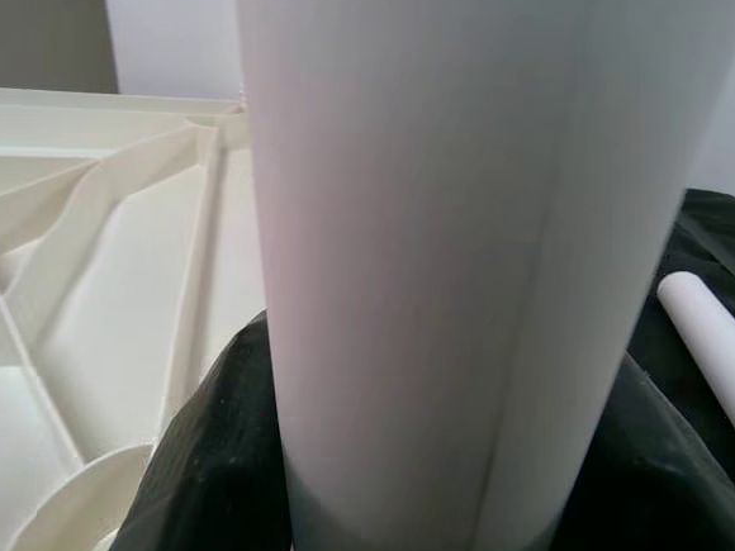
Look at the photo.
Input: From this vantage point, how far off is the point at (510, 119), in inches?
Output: 1.7 inches.
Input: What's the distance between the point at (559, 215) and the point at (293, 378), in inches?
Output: 1.2 inches.
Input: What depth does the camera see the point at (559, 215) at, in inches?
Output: 1.9 inches.
